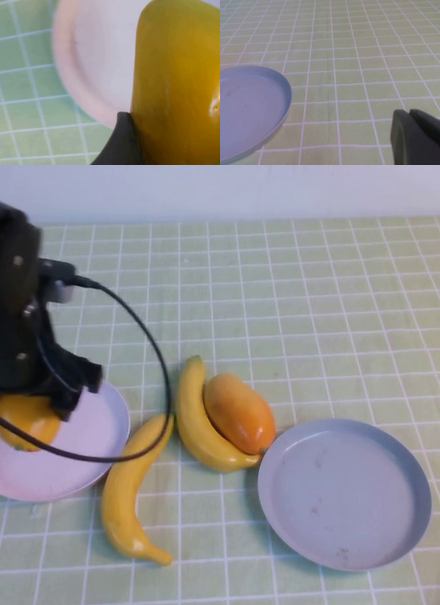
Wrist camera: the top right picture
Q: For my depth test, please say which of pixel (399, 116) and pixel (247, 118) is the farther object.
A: Pixel (247, 118)
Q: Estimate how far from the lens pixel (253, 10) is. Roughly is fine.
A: 59 centimeters
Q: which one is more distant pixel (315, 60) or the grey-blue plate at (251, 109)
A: Pixel (315, 60)
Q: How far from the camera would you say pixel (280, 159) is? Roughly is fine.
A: 25 centimeters
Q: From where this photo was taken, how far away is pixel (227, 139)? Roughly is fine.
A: 27 centimeters
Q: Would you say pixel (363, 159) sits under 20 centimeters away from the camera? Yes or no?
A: No
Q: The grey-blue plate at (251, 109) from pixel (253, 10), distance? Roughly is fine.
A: 39 centimeters
